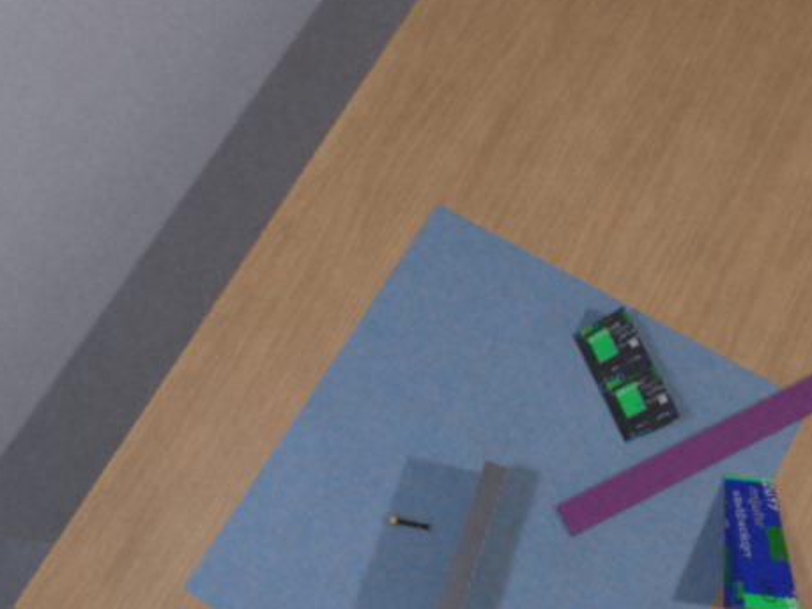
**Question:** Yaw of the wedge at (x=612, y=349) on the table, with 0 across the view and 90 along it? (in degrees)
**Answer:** around 68°

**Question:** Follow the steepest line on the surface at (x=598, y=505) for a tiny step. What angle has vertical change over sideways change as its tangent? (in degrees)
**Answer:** around 0°

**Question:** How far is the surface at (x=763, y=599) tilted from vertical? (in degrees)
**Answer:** around 63°

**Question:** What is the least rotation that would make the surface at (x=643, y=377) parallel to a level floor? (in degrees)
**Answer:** around 36°

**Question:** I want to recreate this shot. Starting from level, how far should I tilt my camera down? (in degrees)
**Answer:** around 70°

